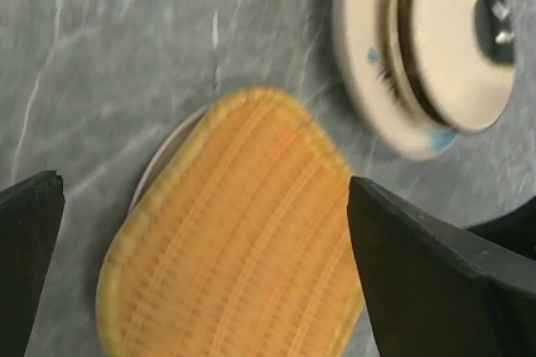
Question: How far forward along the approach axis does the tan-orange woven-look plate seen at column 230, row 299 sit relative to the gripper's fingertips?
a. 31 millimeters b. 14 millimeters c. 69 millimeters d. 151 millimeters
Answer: a

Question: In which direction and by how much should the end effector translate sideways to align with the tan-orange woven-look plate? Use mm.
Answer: 9 millimeters to the right.

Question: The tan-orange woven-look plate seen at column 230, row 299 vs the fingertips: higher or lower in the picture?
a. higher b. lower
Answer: b

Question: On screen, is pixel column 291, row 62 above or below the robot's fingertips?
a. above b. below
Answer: a

